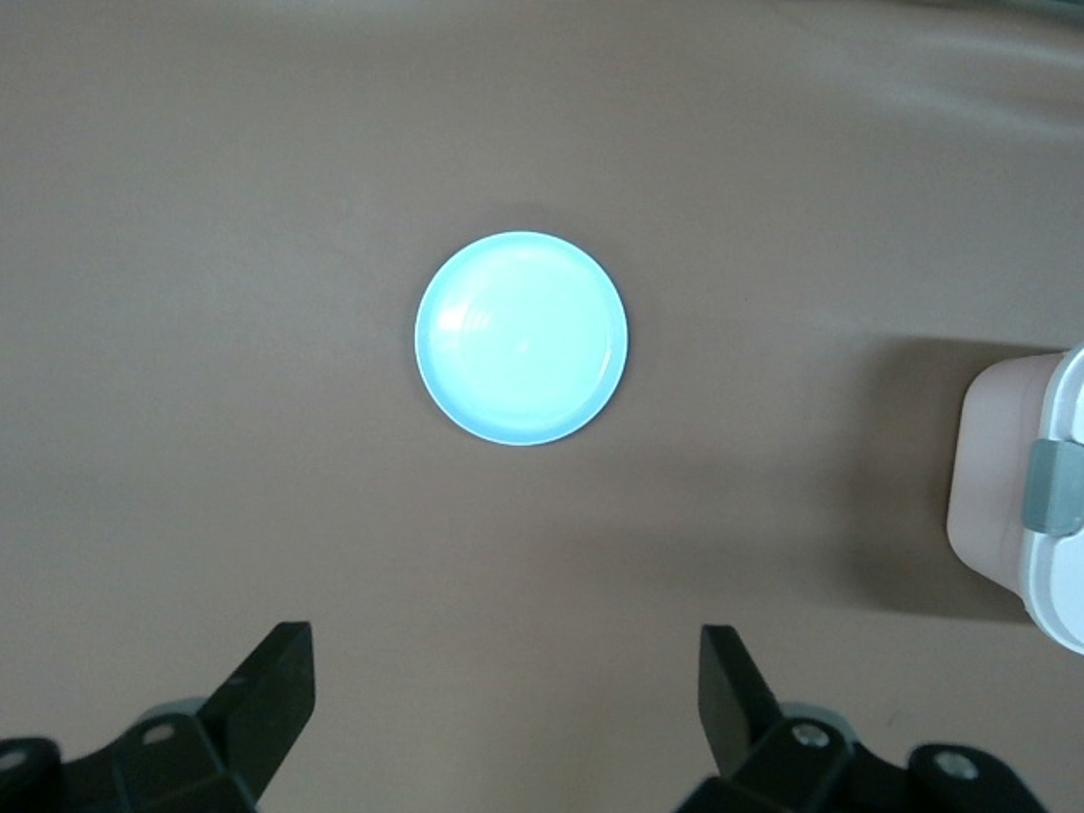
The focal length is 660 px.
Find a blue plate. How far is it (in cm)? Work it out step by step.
Location: (522, 339)
Endpoints: (522, 232), (522, 446)
Span in pixels = 446 − 232 = 214 px
Physical span ≈ 18.7 cm
Distance = focal length × physical span ÷ span in pixels = 660 × 18.7 ÷ 214 = 57.7 cm
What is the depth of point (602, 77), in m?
0.58
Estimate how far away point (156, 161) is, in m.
0.58
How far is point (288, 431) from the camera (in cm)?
59.5
